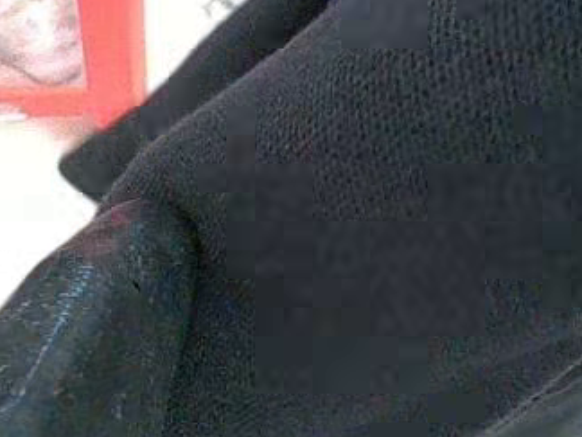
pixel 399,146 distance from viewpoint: 8 centimeters
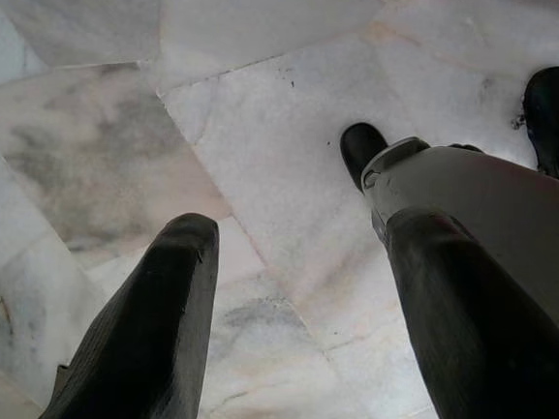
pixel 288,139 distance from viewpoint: 61 centimeters
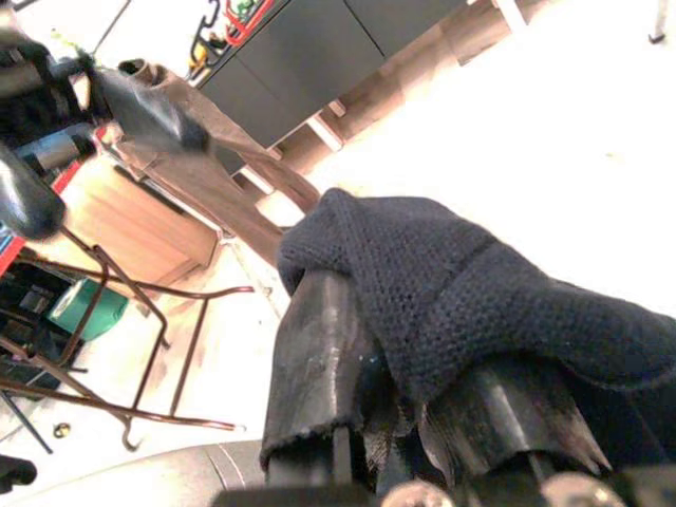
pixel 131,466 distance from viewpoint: 25 centimeters
